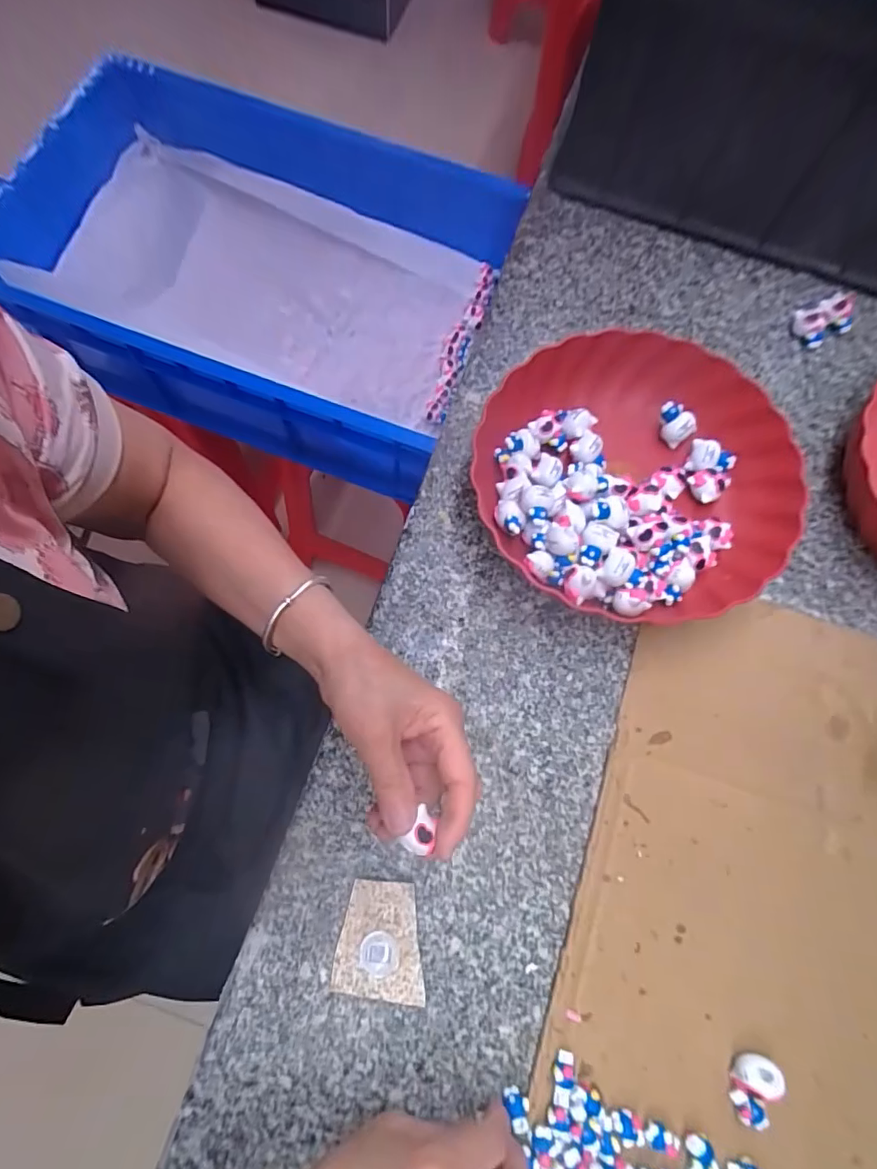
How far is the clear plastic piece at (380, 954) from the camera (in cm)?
33.2
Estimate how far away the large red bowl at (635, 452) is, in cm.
40.0
